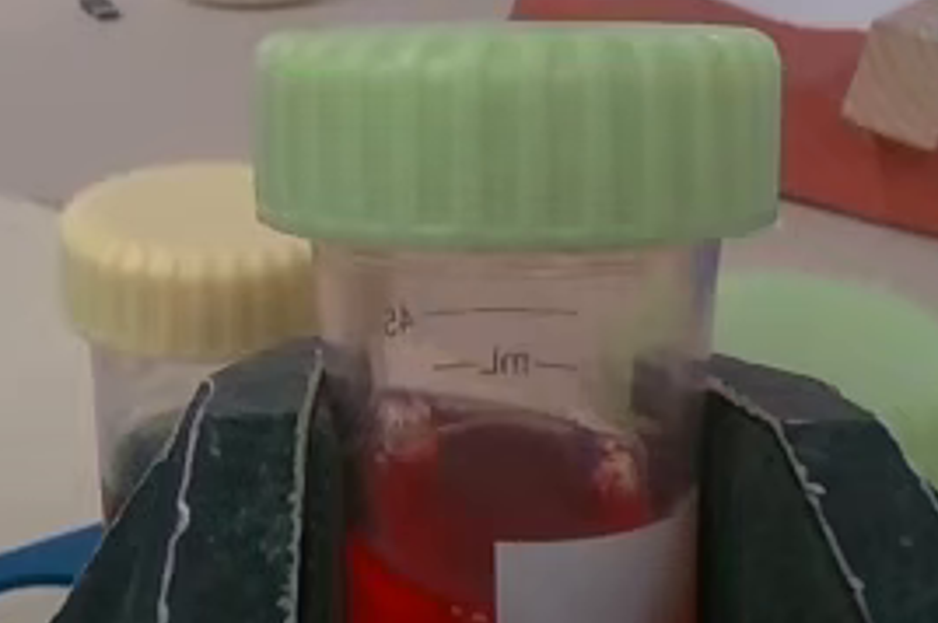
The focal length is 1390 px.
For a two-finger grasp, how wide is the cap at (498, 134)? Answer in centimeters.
Something like 1.2 centimeters.

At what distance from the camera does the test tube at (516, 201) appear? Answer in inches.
About 2.9 inches from the camera.

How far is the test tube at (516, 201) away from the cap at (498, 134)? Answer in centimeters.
Around 0.4 centimeters, point to point.

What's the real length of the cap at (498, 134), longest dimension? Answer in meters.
Approximately 0.030 meters.

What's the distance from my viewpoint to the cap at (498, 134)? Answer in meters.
Roughly 0.074 meters from the viewpoint.

